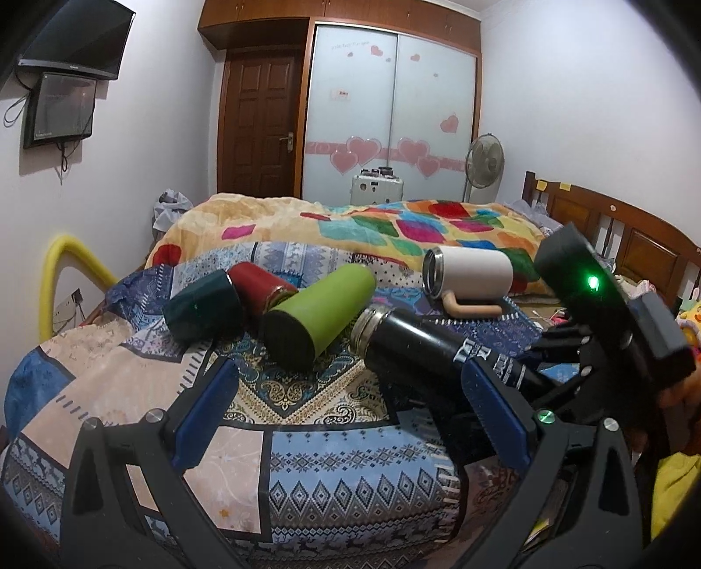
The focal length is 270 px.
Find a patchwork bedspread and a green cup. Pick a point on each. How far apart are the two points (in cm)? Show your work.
Patchwork bedspread: pixel (322, 469), depth ~ 15.5 cm
Green cup: pixel (302, 324), depth ~ 22.6 cm
Difference across the image ~ 9.7 cm
Depth difference = 22.6 - 15.5 = 7.1 cm
Distance = sqrt(difference across the image**2 + depth difference**2) = sqrt(9.7**2 + 7.1**2) = 12.0 cm
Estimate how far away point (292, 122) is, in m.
2.316
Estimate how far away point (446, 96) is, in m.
1.833
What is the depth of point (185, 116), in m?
1.628
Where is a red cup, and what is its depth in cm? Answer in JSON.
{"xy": [261, 291], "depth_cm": 29.3}
